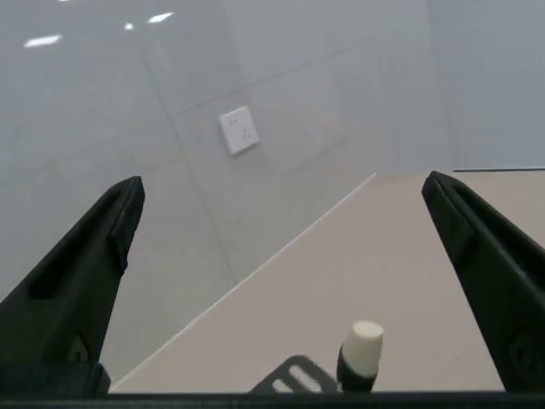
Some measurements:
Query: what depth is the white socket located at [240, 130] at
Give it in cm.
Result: ~86.0 cm
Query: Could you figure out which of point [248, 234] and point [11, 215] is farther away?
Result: Point [248, 234]
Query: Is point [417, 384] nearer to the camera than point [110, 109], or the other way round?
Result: Point [417, 384]
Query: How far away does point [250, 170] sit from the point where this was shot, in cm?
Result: ~88.2 cm
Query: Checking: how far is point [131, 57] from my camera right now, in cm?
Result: ~66.3 cm
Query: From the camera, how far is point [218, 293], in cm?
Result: ~80.8 cm
